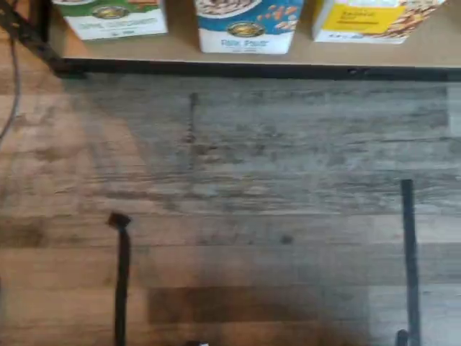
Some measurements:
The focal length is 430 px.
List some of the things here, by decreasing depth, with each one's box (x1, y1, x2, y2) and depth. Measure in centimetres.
- green cereal box: [53, 0, 167, 40], 56.8 cm
- yellow cereal box: [313, 0, 445, 44], 56.6 cm
- blue cereal box: [194, 0, 304, 54], 54.9 cm

